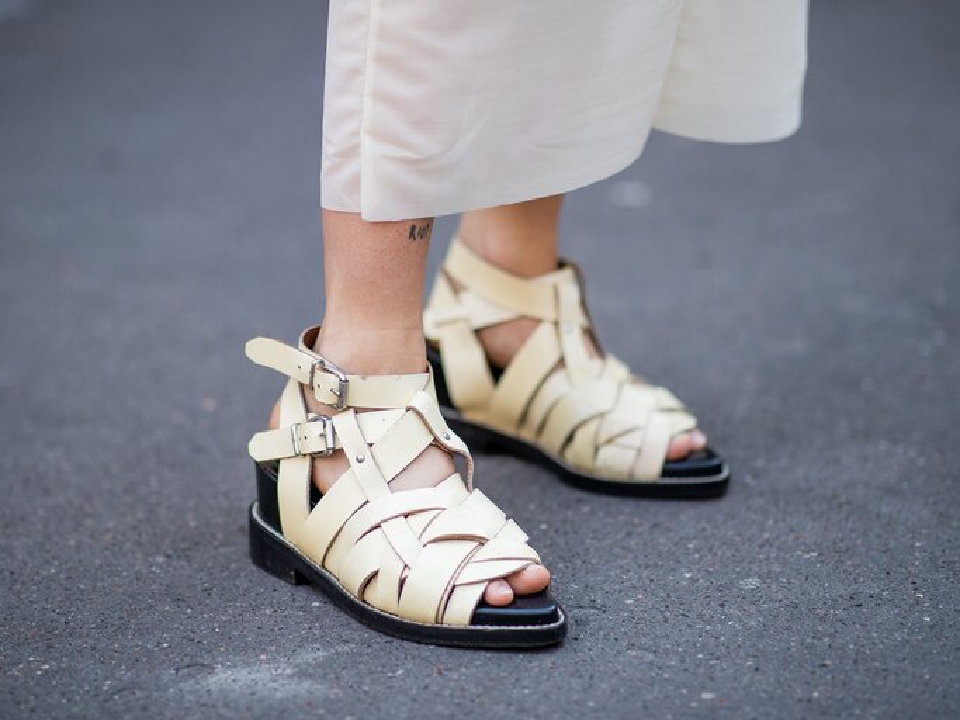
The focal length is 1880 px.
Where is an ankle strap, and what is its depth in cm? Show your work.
Location: (335, 377)
Edges: (245, 349), (411, 398)
Size in pixels = √((411 - 245)² + (398 - 349)²) = 173 px
Physical size ≈ 11.7 cm
Depth = focal length · physical size / size in pixels = 1880 · 11.7 / 173 = 127.1 cm
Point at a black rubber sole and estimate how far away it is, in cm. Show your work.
Location: (378, 620)
Edges: (252, 553), (555, 643)
Size in pixels = √((555 - 252)² + (643 - 553)²) = 316 px
Physical size ≈ 21.2 cm
Depth = focal length · physical size / size in pixels = 1880 · 21.2 / 316 = 126.1 cm
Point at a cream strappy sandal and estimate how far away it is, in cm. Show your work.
Location: (381, 525)
Edges: (246, 345), (513, 646)
Size in pixels = √((513 - 246)² + (646 - 345)²) = 402 px
Physical size ≈ 27.0 cm
Depth = focal length · physical size / size in pixels = 1880 · 27.0 / 402 = 126.3 cm
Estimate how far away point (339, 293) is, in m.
1.277
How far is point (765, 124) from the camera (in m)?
1.475
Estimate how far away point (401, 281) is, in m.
1.275
